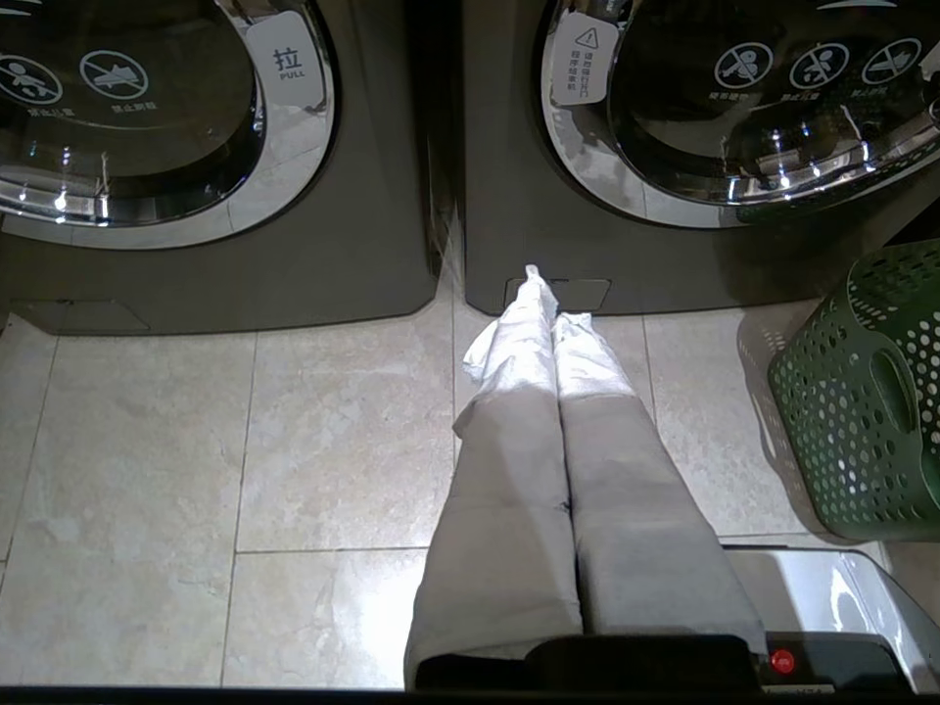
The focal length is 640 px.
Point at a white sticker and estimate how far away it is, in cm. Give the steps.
Pixel: (584, 40)
Edges: (553, 56), (610, 67)
Apparent size = √((610 − 553)² + (67 − 56)²) = 58 px
True size ≈ 5.6 cm
Depth = focal length × true size ÷ apparent size = 640 × 5.6 ÷ 58 = 61.8 cm
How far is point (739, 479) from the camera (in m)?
1.047
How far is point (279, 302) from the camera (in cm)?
101.6
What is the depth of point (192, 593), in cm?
96.6
